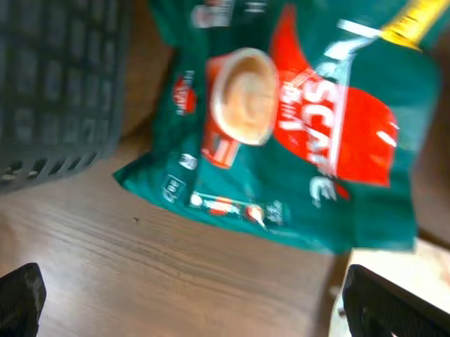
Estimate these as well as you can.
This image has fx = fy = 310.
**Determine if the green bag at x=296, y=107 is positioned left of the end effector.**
no

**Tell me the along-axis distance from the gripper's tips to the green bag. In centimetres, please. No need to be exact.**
That'd be 14cm.

